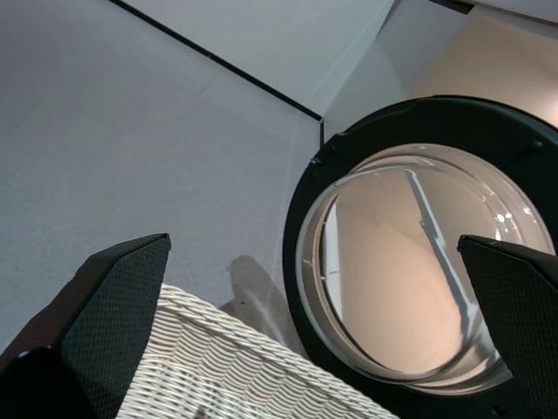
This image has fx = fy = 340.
**Which of point (x=114, y=266) and point (x=540, y=183) is at the greater distance from the camera? Reply in plain English.**
In terms of distance to the camera, between point (x=114, y=266) and point (x=540, y=183) the larger belongs to point (x=540, y=183).

**Which is closer: point (x=402, y=367), point (x=112, y=363)? Reply in plain English.**
Between point (x=402, y=367) and point (x=112, y=363), the one closer to the camera is point (x=112, y=363).

**In this picture, how far from the camera is point (x=91, y=51)? Reply in plain English.**
In this image, the depth of point (x=91, y=51) is roughly 1155 millimeters.

**Is the separation between point (x=169, y=293) and the camera under 100 millimeters? (Y/N)**
N

**Tell me the distance between point (x=388, y=355) and point (x=402, y=367). Reply in plain English.**
From point (x=388, y=355) to point (x=402, y=367) it is 18 millimeters.

**Range to point (x=388, y=355)? Reply in plain English.**
Relative to the camera, point (x=388, y=355) sits at a depth of 373 millimeters.

**need distance point (x=169, y=293) to point (x=91, y=51)
Reply in plain English.**
distance from point (x=169, y=293) to point (x=91, y=51) is roughly 1235 millimeters

